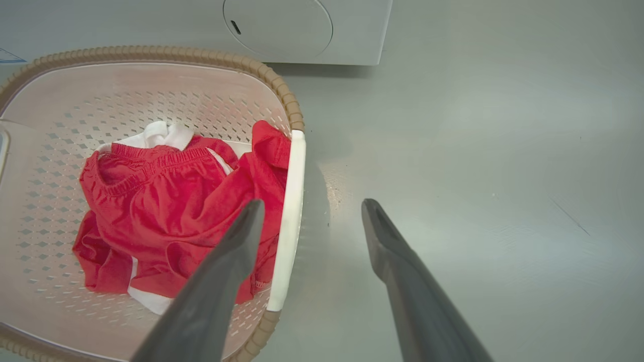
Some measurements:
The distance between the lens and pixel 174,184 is 24 cm.
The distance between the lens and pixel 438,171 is 29 cm.
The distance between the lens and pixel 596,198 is 27 cm.
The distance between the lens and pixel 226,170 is 26 cm.
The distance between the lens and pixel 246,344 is 14 cm.
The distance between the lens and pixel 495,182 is 29 cm.
